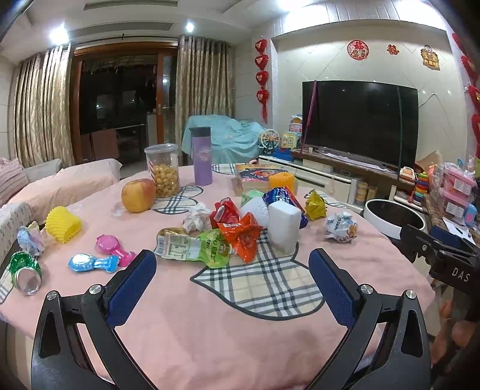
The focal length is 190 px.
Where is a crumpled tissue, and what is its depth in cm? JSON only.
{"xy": [196, 217], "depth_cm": 31.5}
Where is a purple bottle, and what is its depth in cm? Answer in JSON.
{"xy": [202, 156], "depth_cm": 57.3}
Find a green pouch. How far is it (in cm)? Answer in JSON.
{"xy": [192, 247], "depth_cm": 27.8}
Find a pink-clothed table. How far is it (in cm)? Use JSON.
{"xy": [210, 324], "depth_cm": 17.0}
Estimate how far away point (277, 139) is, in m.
2.036
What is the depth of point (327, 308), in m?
0.179
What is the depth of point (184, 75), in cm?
217.1
